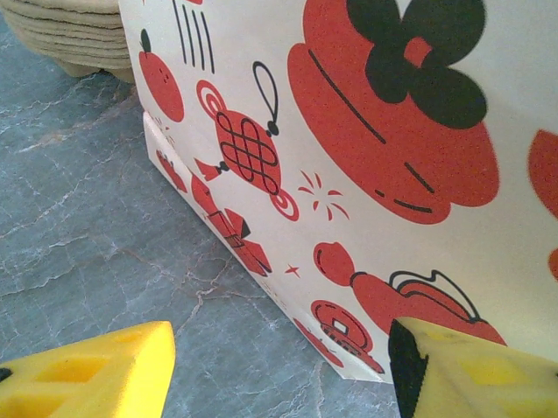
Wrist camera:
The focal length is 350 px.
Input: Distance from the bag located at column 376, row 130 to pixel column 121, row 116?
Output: Around 246 mm, point to point.
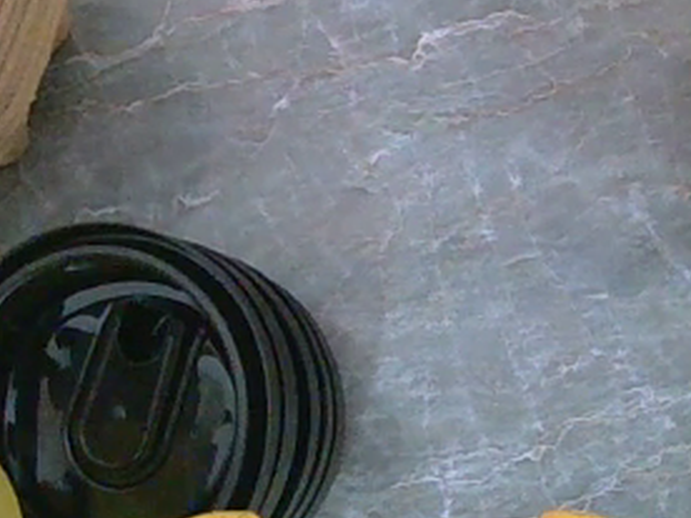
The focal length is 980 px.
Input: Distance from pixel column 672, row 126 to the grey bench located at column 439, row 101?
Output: Around 74 mm, point to point.
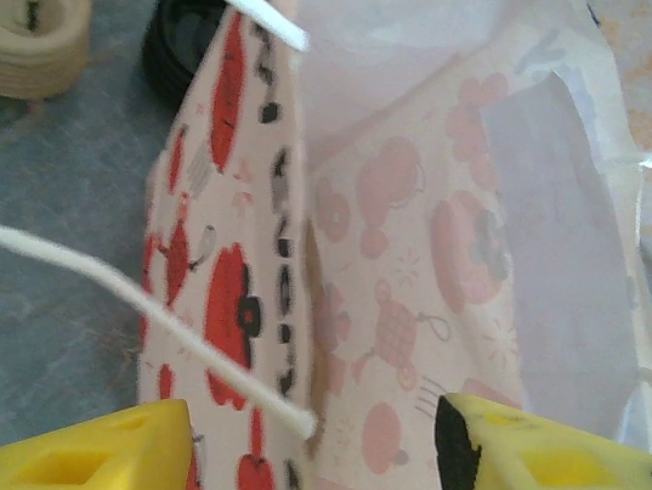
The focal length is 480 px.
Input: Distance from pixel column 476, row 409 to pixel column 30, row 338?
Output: Around 291 mm, point to point.
